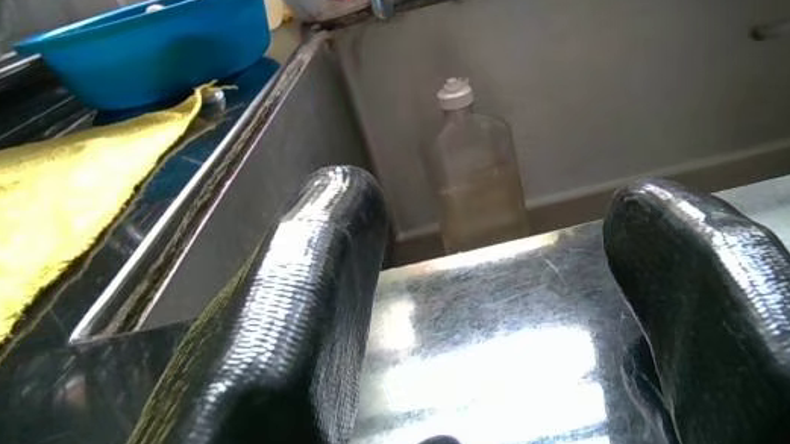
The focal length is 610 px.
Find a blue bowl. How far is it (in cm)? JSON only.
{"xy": [147, 40], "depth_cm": 37.0}
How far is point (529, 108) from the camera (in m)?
0.60
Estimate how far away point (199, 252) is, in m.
0.22
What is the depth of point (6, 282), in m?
0.19
